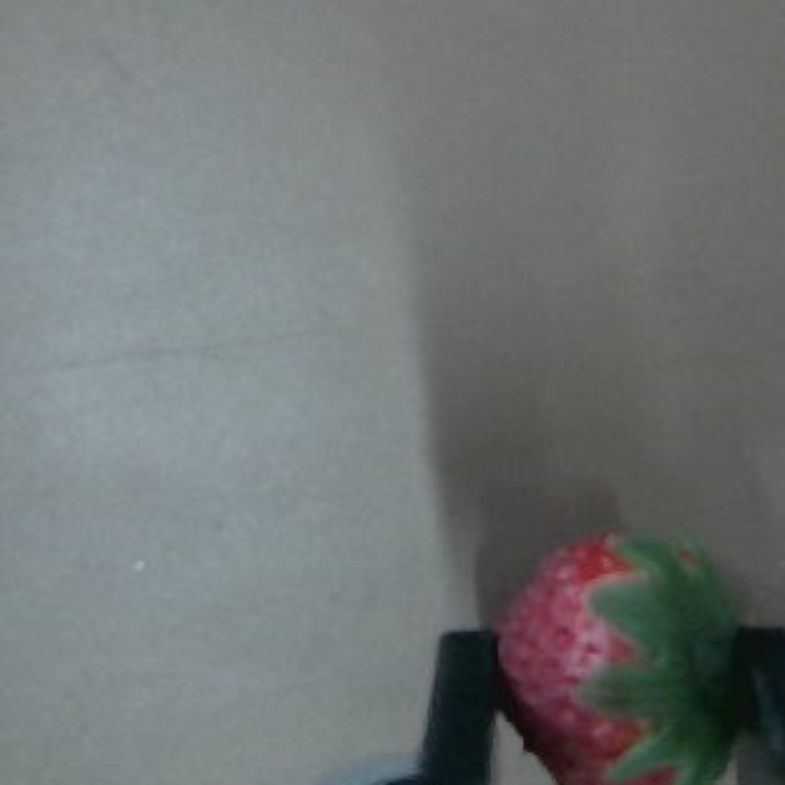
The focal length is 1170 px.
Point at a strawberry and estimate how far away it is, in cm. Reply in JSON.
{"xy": [615, 637], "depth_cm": 13.8}
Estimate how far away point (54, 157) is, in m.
0.147
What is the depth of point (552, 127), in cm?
14.6
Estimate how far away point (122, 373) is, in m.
0.154
